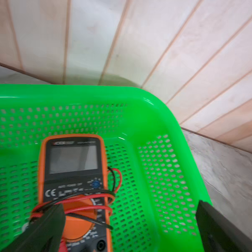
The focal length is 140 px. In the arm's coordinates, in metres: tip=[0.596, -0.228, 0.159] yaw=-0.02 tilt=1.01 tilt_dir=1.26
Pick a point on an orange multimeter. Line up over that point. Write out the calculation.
Orange multimeter: at (74, 174)
Where the gripper would land: (101, 208)
Gap right in the picture ≈ -0.035 m
Gap up in the picture ≈ 0.033 m
Picture right, in the arm's axes = (cos(yaw), sin(yaw)) = (cos(-0.02), sin(-0.02)) = (1.000, -0.020)
Picture up, in the arm's axes = (-sin(yaw), cos(yaw)) = (0.020, 1.000)
Move = gap right × picture right + gap up × picture up = -0.035 × (1.000, -0.020) + 0.033 × (0.020, 1.000) = (-0.034, 0.034) m
New position = tip + move = (0.596, -0.228) + (-0.034, 0.034) = (0.562, -0.194) m
Distance to move = √((-0.034)² + 0.034²) = 0.048 m
Lined up before the move (within 0.02 m)? 0.048 ≥ 0.02, so no
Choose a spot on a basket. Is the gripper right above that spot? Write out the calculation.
Basket: at (63, 92)
Where the gripper would land: (101, 208)
Gap right in the picture ≈ -0.062 m
Gap up in the picture ≈ 0.104 m
Picture right, in the arm's axes = (cos(yaw), sin(yaw)) = (cos(-0.02), sin(-0.02)) = (1.000, -0.020)
Picture up, in the arm's axes = (-sin(yaw), cos(yaw)) = (0.020, 1.000)
Move = gap right × picture right + gap up × picture up = -0.062 × (1.000, -0.020) + 0.104 × (0.020, 1.000) = (-0.060, 0.105) m
New position = tip + move = (0.596, -0.228) + (-0.060, 0.105) = (0.536, -0.123) m
Distance to move = √((-0.060)² + 0.105²) = 0.121 m
Lined up (within 0.02 m)? 0.121 ≥ 0.02, so no
